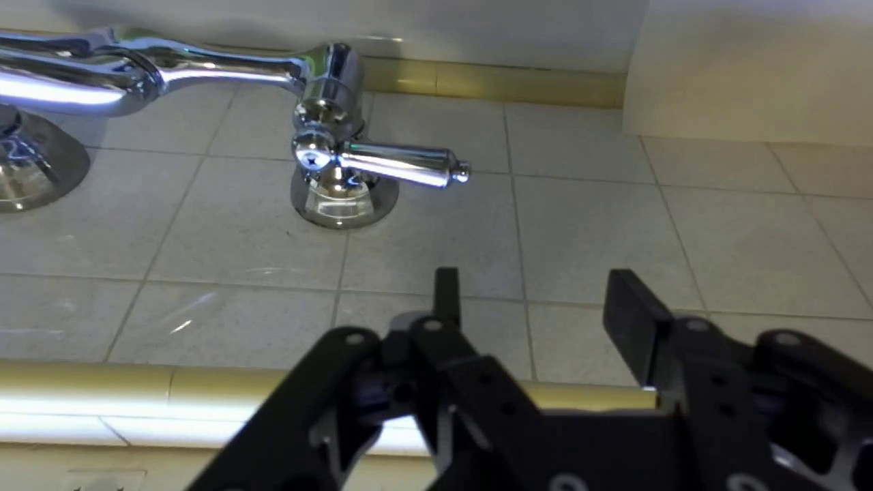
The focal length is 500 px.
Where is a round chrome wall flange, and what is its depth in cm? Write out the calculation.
Pixel: (344, 198)
Endpoints: (290, 186), (390, 211)
Size in the image = √((390 - 290)² + (211 - 186)²) = 103 px
True size ≈ 6.7 cm
Depth = focal length · true size / size in the image = 500 · 6.7 / 103 = 32.5 cm
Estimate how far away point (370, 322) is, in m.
0.280
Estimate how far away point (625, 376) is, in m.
0.270
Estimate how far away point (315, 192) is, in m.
0.319
